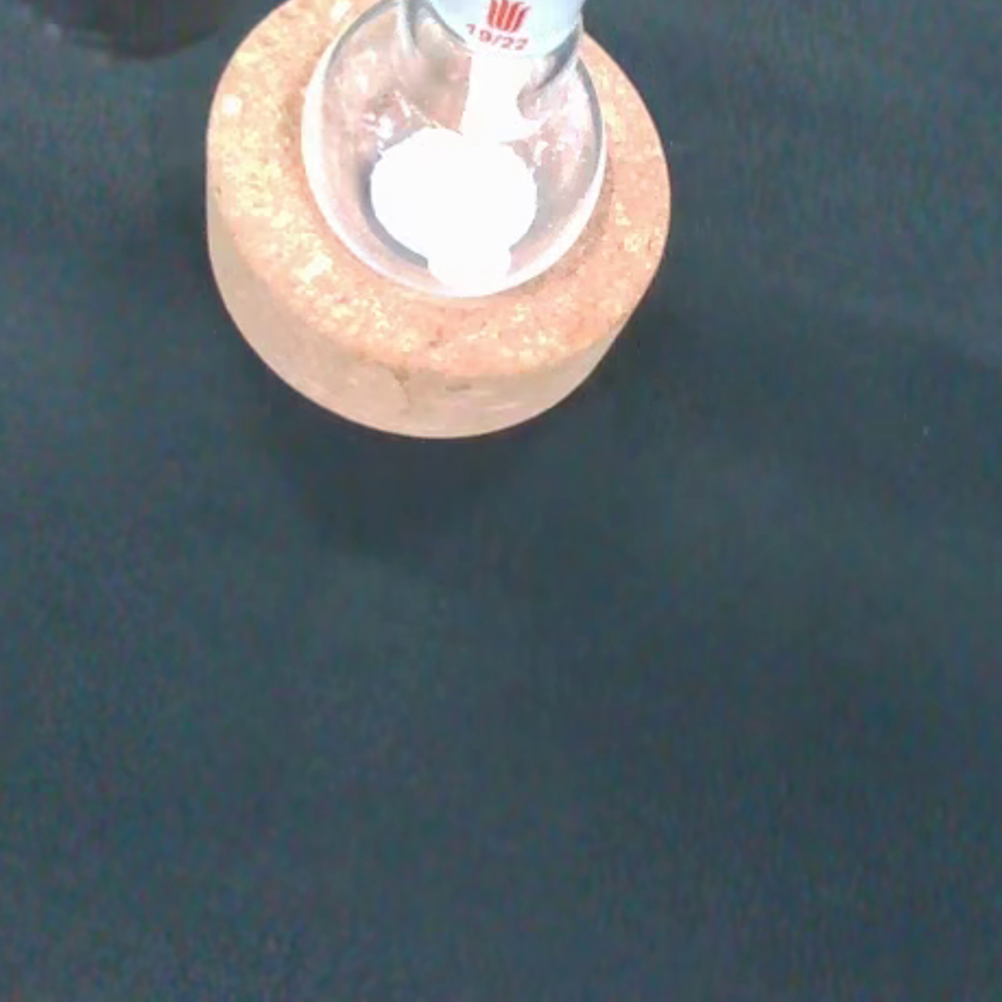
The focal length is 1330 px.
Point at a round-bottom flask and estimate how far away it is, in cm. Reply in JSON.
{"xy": [450, 140], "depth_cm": 20.6}
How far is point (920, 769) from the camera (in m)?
0.245
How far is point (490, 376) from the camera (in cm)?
21.8
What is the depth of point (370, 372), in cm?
21.7
